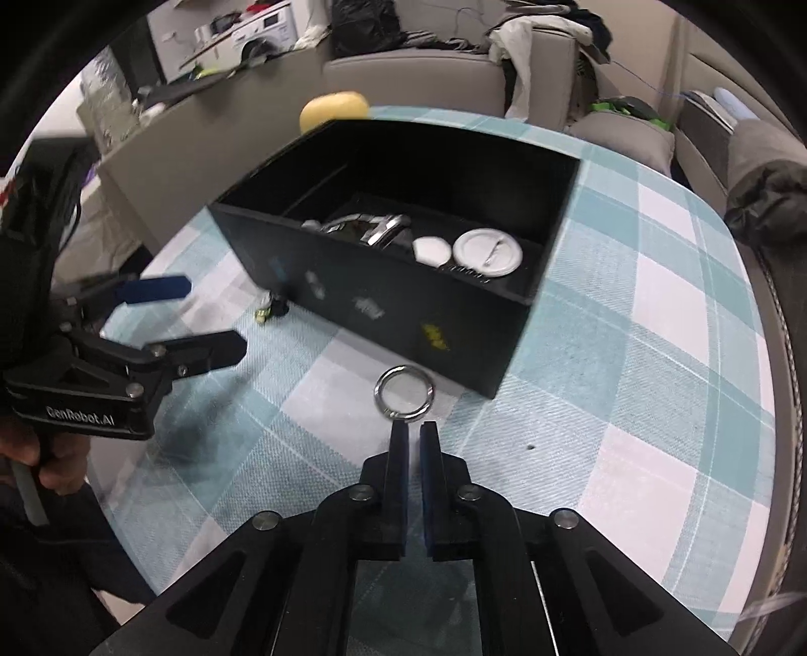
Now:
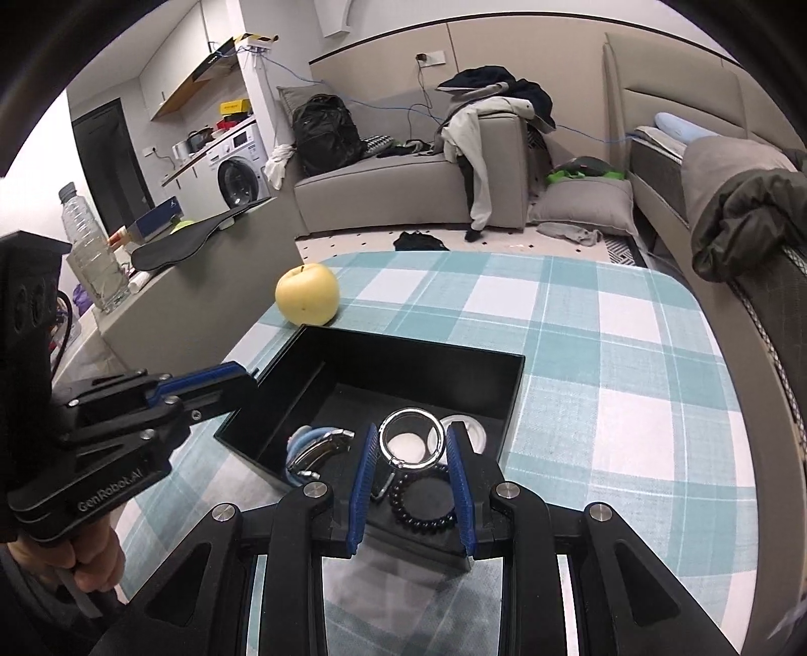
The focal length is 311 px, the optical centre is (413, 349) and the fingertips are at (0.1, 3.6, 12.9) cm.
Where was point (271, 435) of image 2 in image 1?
[287, 208]
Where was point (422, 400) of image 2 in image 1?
[450, 212]
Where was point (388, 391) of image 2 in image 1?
[412, 200]
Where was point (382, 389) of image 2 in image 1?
[405, 199]
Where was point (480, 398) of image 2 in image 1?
[517, 216]
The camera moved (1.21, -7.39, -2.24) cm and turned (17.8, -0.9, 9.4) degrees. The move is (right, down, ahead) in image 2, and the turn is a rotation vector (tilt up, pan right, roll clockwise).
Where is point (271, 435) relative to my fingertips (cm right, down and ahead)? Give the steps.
Same point in image 1: (287, 208)
Lens distortion: too large to triangulate
Estimated depth ≈ 21.6 cm
Right of the camera ≈ -10.9 cm
Down from the camera ≈ 6.6 cm
From the fingertips = (right, down, depth) - fingertips = (-10.9, 6.6, 21.6) - (0.1, 3.6, 12.9) = (-11.0, 3.0, 8.7) cm
Would closing now pinch that exact spot? no
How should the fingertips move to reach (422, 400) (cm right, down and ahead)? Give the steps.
Same point in image 1: (450, 212)
Lens distortion: too large to triangulate
Estimated depth ≈ 24.4 cm
Right of the camera = (x - centre x) · depth / focal length = (422 - 413) · 24.4 / 311 = 0.7 cm
Down from the camera = (y - centre y) · depth / focal length = (400 - 349) · 24.4 / 311 = 4.0 cm
From the fingertips = (right, down, depth) - fingertips = (0.7, 4.0, 24.4) - (0.1, 3.6, 12.9) = (0.6, 0.4, 11.5) cm
Would closing now pinch that exact spot? no
